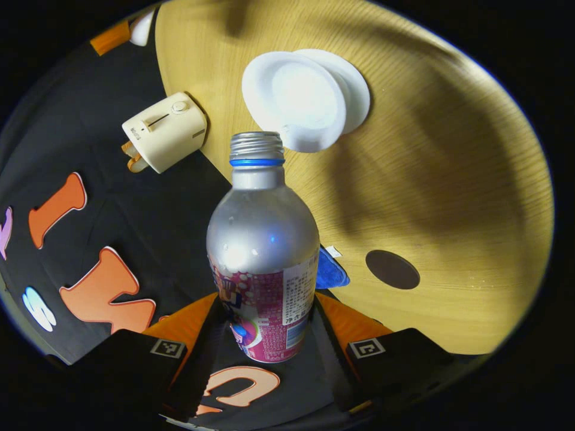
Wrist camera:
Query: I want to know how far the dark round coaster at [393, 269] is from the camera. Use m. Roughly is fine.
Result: 0.27m.
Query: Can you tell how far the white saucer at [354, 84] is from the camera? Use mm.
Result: Somewhere near 109mm.
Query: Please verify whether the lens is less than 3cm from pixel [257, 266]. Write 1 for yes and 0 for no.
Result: 0
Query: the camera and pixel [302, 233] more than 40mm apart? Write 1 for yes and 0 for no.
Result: 1
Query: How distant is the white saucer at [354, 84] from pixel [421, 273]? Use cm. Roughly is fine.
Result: I get 28cm.
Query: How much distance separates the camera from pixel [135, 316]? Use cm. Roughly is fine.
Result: About 29cm from the camera.
